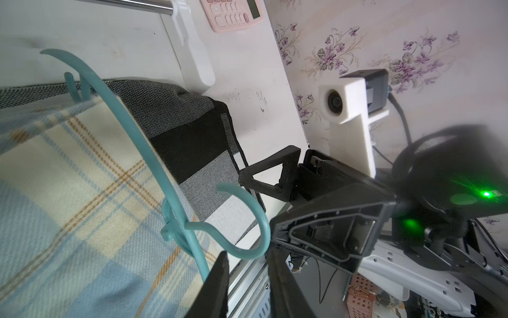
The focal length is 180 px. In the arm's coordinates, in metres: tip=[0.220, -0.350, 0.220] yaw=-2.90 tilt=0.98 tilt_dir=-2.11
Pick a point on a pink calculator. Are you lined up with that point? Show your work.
Pink calculator: at (231, 14)
Spot straight below the gripper: (198, 238)
Error right in the image ≈ 0.138 m
Error up in the image ≈ 0.376 m
Image right, in the arm's axes = (cos(yaw), sin(yaw)) = (cos(-2.90), sin(-2.90)) = (-0.971, -0.239)
Image up, in the arm's axes = (-sin(yaw), cos(yaw)) = (0.239, -0.971)
Move = error right × image right + error up × image up = 0.138 × (-0.971, -0.239) + 0.376 × (0.239, -0.971) = (-0.044, -0.398) m
New position = tip + move = (0.220, -0.350) + (-0.044, -0.398) = (0.176, -0.748) m
Distance to move = √((-0.044)² + (-0.398)²) = 0.400 m
Lined up (within 0.02 m)? 0.400 ≥ 0.02, so no
